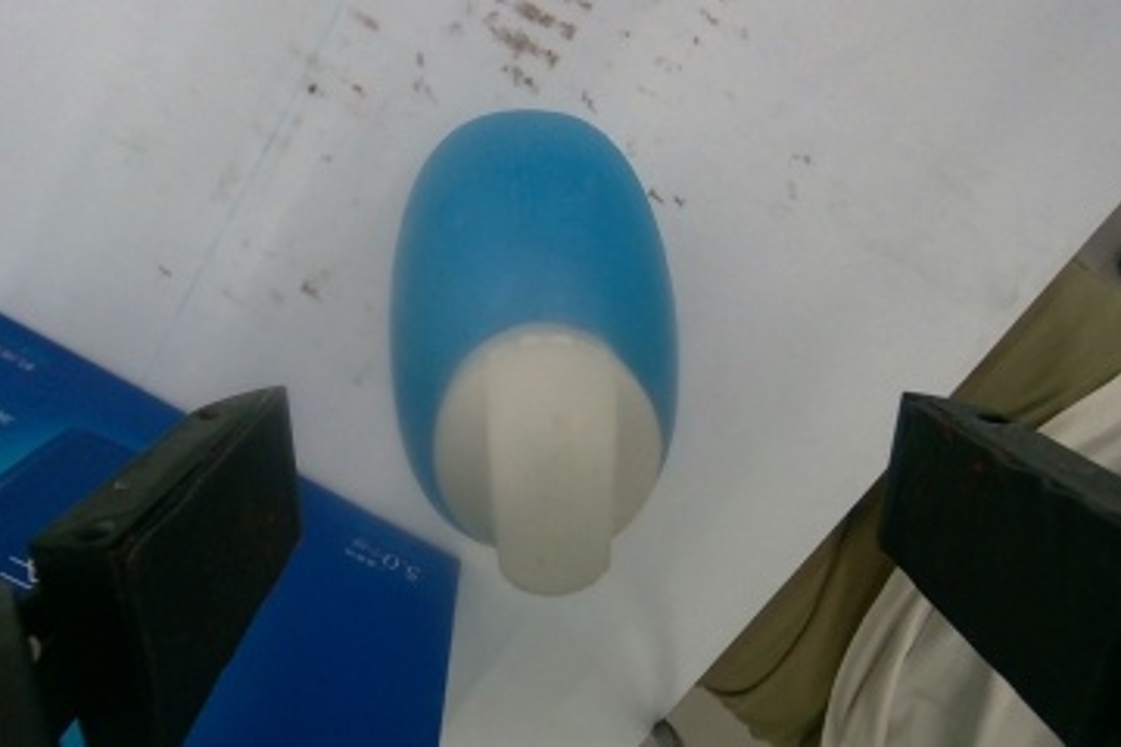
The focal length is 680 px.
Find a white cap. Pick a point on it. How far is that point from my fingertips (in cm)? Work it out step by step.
Where the fingertips would meet: pixel (577, 419), depth: about 11.4 cm
White cap: pixel (546, 452), depth: about 8.8 cm
Forward = object depth - fingertip depth = 8.8 - 11.4 = -2.6 cm
Right of the fingertips: about -0.6 cm
Down from the fingertips: about 0.3 cm
Straight-line distance = sqrt(forward^2 + right^2 + down^2) = sqrt((-2.6)^2 + (-0.6)^2 + 0.3^2) = 2.7 cm
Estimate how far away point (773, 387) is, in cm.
29.9
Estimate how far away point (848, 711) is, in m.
0.427
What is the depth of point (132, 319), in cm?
28.0
